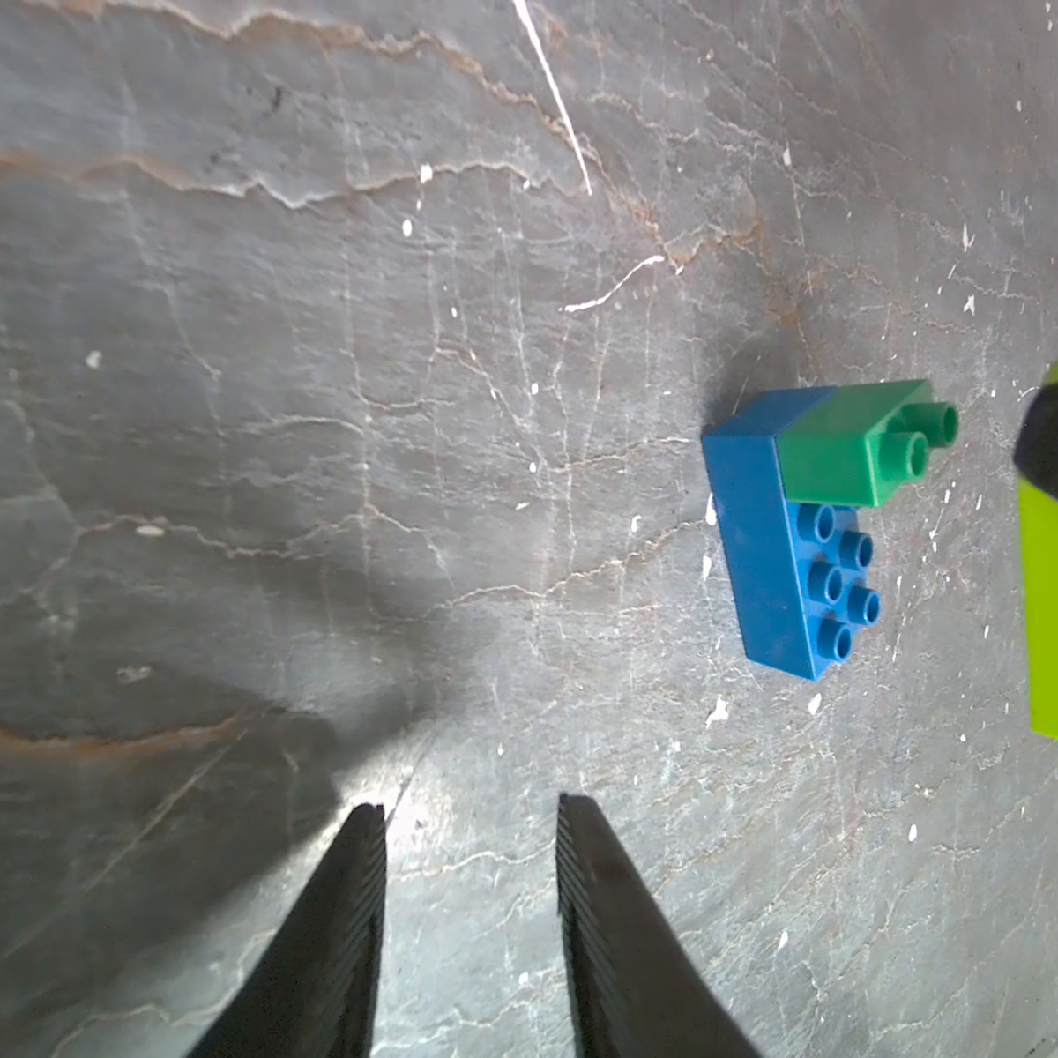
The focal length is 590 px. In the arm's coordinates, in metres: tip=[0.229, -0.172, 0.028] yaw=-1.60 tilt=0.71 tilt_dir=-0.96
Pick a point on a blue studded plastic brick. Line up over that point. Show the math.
Blue studded plastic brick: pixel (786, 549)
Going straight down, the gripper lands at: (417, 790)
Offset right in the picture: about 0.090 m
Offset up in the picture: about 0.037 m
Picture right, in the arm's axes = (cos(yaw), sin(yaw)) = (cos(-1.60), sin(-1.60)) = (-0.029, -1.000)
Picture up, in the arm's axes = (-sin(yaw), cos(yaw)) = (1.000, -0.029)
Move = offset right * picture right + offset up * picture up = 0.090 * (-0.029, -1.000) + 0.037 * (1.000, -0.029) = (0.034, -0.091) m
Goal = tip + move = (0.229, -0.172) + (0.034, -0.091) = (0.263, -0.263) m
Length of the move = sqrt(0.034^2 + (-0.091)^2) = 0.097 m
Lined up to begin with (within 0.02 m)? 0.097 >= 0.02, so no
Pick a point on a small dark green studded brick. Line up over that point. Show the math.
Small dark green studded brick: pixel (853, 448)
Going straight down, the gripper lands at: (417, 790)
Offset right in the picture: about 0.080 m
Offset up in the picture: about 0.058 m
Picture right, in the arm's axes = (cos(yaw), sin(yaw)) = (cos(-1.60), sin(-1.60)) = (-0.029, -1.000)
Picture up, in the arm's axes = (-sin(yaw), cos(yaw)) = (1.000, -0.029)
Move = offset right * picture right + offset up * picture up = 0.080 * (-0.029, -1.000) + 0.058 * (1.000, -0.029) = (0.056, -0.082) m
Goal = tip + move = (0.229, -0.172) + (0.056, -0.082) = (0.285, -0.254) m
Length of the move = sqrt(0.056^2 + (-0.082)^2) = 0.099 m
Lined up to begin with (within 0.02 m)? 0.099 >= 0.02, so no
